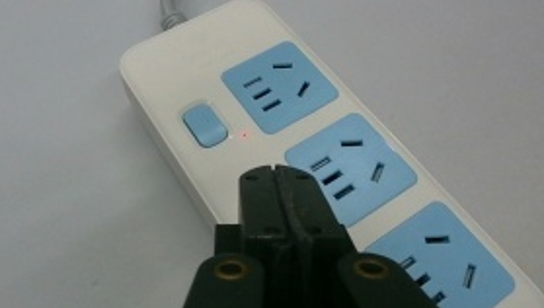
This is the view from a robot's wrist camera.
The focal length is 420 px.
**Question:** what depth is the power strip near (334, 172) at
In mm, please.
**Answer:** 146 mm

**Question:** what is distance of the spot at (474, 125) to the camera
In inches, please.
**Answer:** 7.8 in

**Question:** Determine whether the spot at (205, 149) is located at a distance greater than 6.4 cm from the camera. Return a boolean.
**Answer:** true

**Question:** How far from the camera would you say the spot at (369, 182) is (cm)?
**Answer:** 14.5 cm

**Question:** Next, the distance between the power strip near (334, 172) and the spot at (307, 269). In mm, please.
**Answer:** 73 mm

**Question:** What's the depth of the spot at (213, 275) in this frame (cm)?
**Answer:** 6.8 cm

